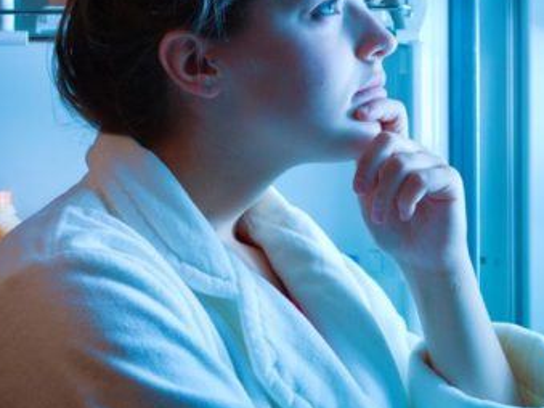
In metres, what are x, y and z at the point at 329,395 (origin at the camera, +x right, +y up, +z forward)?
(0.05, -0.18, 1.25)

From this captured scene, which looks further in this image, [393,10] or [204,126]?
[393,10]

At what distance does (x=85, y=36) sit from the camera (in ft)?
4.23

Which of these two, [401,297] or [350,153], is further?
[401,297]

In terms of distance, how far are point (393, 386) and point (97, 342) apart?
0.39 m

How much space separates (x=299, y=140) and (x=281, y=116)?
1.2 inches

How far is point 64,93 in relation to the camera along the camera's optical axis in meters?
1.34

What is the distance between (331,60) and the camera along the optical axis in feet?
4.01

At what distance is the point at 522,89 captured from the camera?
1.73 m

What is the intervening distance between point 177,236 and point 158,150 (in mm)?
119

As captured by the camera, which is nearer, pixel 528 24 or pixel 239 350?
pixel 239 350

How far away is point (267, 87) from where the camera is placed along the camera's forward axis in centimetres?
123

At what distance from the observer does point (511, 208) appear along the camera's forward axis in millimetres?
1754

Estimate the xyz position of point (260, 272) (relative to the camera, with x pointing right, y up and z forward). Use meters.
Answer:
(-0.01, -0.07, 1.37)

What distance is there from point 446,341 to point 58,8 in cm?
68

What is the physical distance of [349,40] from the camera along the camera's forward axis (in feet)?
4.05

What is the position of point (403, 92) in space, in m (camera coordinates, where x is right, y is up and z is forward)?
(0.18, 0.15, 1.80)

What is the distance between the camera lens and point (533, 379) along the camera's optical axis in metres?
1.40

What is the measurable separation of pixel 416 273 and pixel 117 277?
37cm

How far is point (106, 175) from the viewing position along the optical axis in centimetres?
126

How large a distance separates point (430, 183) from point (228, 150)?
0.64 ft
